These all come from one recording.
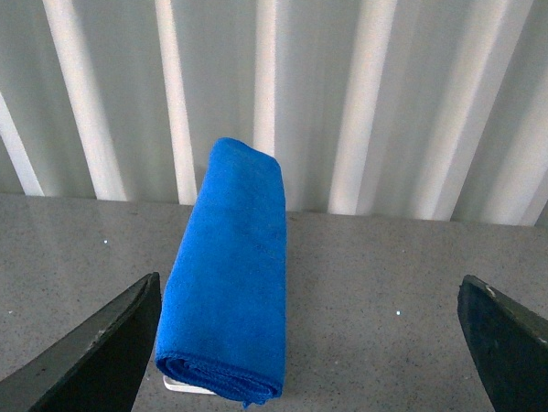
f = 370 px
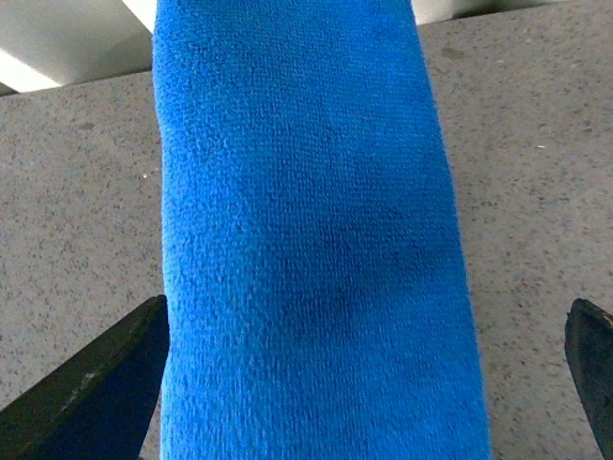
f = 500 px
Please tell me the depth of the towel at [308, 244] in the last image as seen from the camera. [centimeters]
16.2

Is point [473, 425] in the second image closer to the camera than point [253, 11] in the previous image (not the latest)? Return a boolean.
True

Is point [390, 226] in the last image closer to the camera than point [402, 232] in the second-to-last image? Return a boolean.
True

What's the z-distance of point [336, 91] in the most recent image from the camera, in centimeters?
18.4

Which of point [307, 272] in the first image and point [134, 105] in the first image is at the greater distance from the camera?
point [134, 105] in the first image

